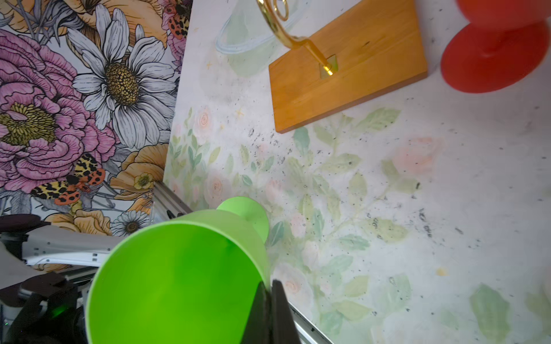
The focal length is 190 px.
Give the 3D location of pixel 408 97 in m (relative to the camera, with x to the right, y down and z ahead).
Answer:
(0.172, -0.098, 0.240)

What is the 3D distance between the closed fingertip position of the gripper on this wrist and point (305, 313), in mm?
284

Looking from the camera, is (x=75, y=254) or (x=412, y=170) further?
(x=75, y=254)

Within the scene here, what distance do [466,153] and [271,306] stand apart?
260mm

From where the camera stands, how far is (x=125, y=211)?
67.1 cm

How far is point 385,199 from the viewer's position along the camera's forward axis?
25.4 cm

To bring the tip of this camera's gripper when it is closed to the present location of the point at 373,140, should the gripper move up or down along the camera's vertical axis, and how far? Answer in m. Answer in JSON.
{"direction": "up", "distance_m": 0.103}

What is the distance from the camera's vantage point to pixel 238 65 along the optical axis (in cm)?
43.7

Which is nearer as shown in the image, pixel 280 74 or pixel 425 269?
pixel 425 269

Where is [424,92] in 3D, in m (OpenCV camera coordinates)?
(0.185, -0.101, 0.230)

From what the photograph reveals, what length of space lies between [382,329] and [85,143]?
77.7 cm

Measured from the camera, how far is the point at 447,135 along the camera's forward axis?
0.713ft

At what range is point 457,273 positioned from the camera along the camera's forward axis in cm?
21.1

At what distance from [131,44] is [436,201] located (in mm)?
764

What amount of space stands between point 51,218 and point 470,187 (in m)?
0.894

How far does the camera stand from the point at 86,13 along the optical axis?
465 mm

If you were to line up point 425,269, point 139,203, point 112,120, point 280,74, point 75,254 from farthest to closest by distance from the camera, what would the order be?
point 139,203 → point 112,120 → point 75,254 → point 280,74 → point 425,269

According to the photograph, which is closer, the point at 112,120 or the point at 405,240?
the point at 405,240

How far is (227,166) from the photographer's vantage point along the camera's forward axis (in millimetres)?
455

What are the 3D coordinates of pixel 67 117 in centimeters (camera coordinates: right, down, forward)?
(-52.2, -15.8, 49.6)

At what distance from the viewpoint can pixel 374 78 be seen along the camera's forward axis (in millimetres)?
245

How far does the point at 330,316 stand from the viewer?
0.976 ft

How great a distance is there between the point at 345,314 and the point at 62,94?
2.496ft

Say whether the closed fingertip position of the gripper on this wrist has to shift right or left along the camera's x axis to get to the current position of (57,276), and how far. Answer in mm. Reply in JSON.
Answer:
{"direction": "left", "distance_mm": 298}

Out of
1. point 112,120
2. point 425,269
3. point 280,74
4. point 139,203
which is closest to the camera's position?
point 425,269

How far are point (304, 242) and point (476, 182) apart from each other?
0.223 meters

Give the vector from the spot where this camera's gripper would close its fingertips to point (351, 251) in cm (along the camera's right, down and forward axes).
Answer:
(11.9, 4.5, 18.6)
